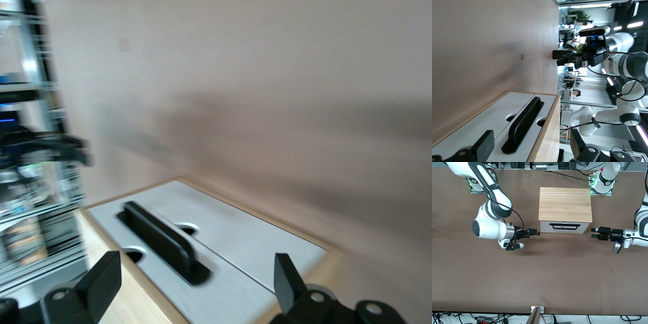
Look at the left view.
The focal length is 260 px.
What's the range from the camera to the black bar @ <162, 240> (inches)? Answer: About 11.5 in
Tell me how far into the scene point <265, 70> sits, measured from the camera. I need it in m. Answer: About 0.328 m
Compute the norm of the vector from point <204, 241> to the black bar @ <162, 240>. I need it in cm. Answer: About 5.4 cm
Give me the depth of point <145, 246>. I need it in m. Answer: About 0.318 m
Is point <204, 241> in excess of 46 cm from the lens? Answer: Nope
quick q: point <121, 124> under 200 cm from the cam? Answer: Yep
